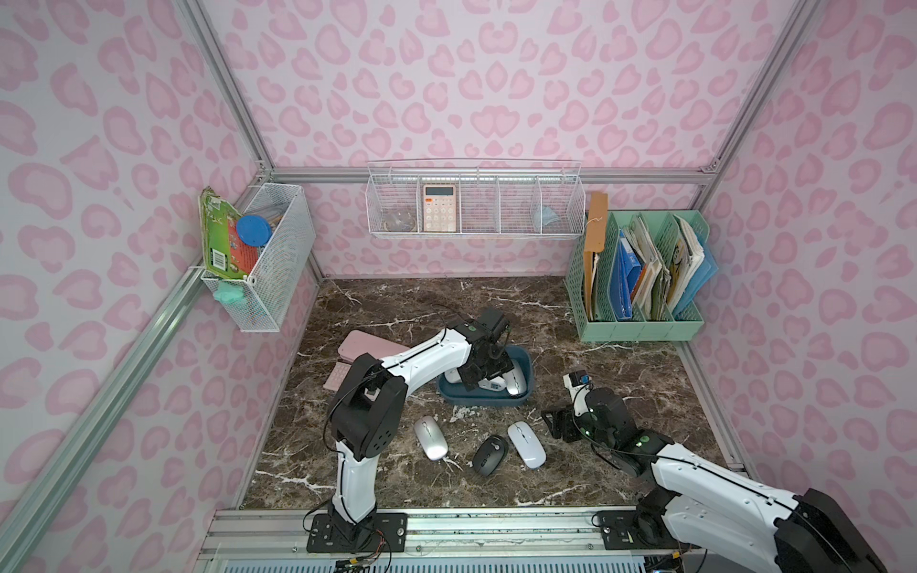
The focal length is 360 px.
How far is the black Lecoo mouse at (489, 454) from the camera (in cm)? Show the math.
Endpoints: (479, 473), (499, 436)
Physical size ≈ 9.4 cm
Size in the image = √((499 - 479)² + (473 - 436)²) = 42 px
Depth = focal length × physical size / size in the image = 360 × 9.4 / 42 = 80.6 cm
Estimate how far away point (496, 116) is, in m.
0.881
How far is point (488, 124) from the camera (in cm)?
89.7
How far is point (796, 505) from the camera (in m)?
0.444
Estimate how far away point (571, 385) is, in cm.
78.7
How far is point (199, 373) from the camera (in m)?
0.748
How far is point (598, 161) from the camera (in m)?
0.965
